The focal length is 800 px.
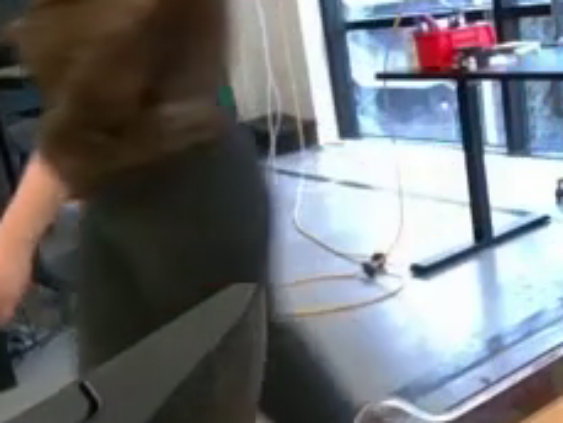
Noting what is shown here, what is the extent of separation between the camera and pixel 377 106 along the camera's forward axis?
17.681ft

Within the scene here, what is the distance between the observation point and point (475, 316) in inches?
108.40

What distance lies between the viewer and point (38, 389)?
2846 mm

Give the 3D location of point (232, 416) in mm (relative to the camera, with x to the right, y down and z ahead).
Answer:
(-5, 23, 90)

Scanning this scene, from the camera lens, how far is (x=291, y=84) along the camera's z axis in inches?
225.17

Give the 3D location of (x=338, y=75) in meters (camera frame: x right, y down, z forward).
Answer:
(0.416, -0.977, 5.658)

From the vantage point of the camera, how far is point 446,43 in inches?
110.62

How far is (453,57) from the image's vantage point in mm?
2776

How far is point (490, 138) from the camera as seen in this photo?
4676mm

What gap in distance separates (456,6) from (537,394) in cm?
453.1

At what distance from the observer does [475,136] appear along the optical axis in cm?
324.6

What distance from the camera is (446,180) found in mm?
4372

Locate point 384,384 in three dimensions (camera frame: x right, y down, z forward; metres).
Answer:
(0.318, 0.524, 2.414)
